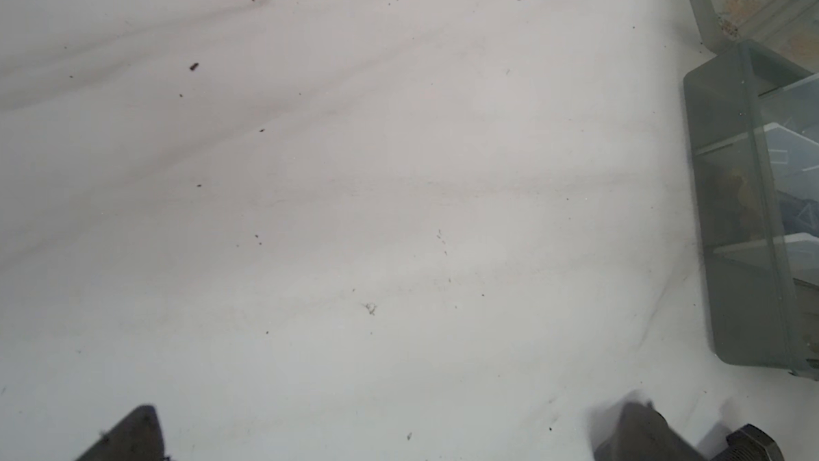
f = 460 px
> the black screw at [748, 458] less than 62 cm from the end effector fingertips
yep
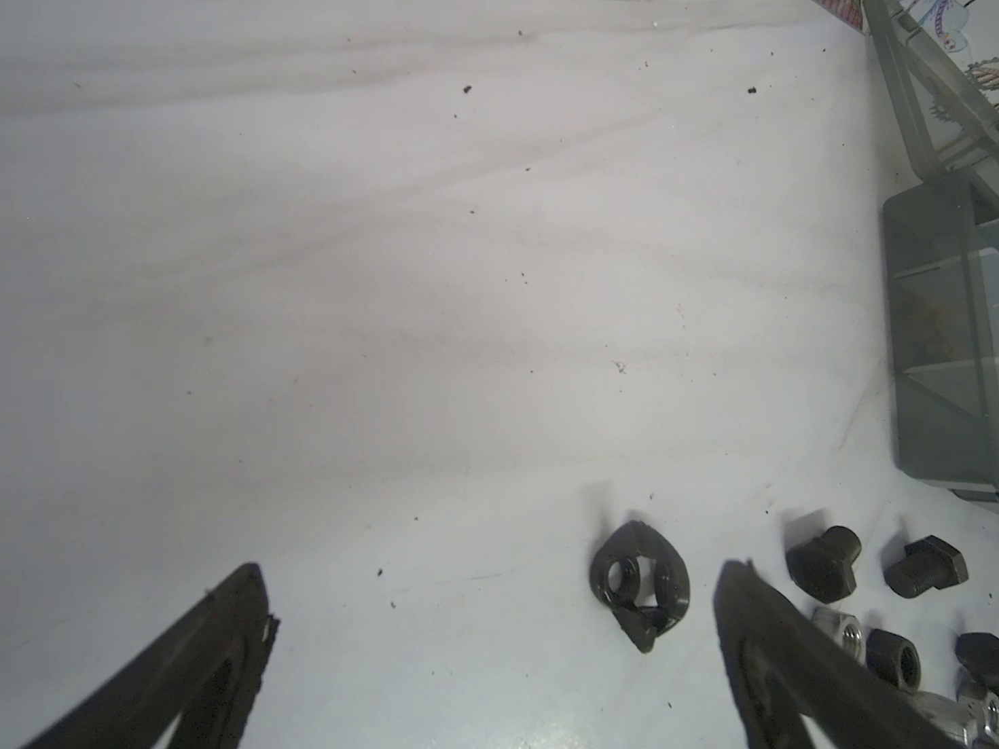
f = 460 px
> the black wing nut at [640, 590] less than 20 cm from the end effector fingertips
yep
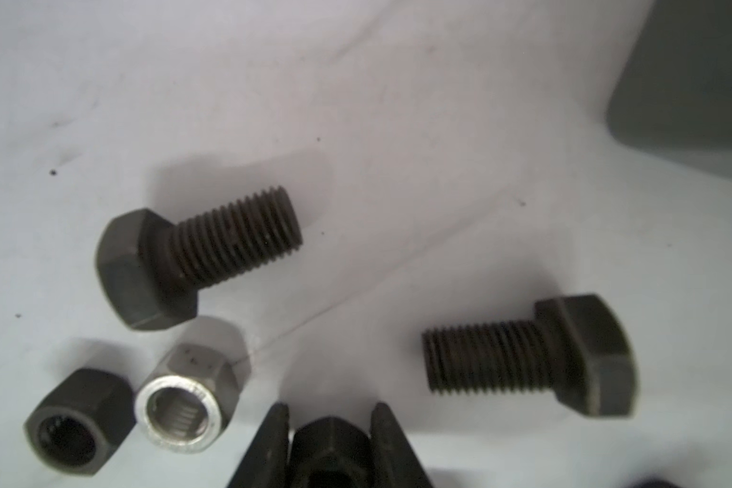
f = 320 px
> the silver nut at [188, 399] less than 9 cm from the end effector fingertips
yep
